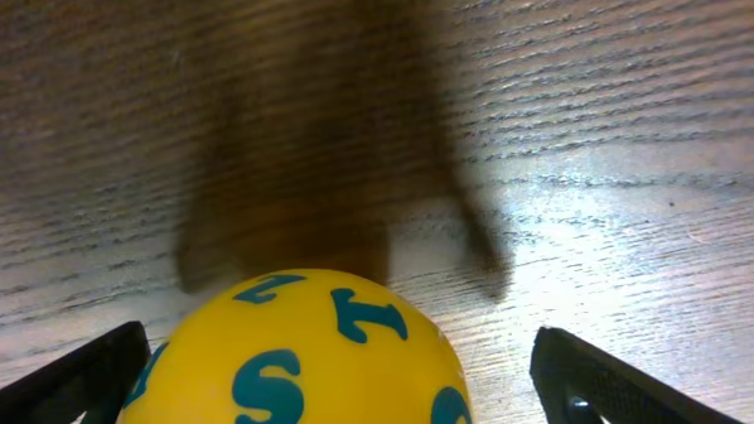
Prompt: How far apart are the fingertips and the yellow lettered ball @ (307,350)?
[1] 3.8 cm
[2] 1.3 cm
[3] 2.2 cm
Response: [1] 3.8 cm

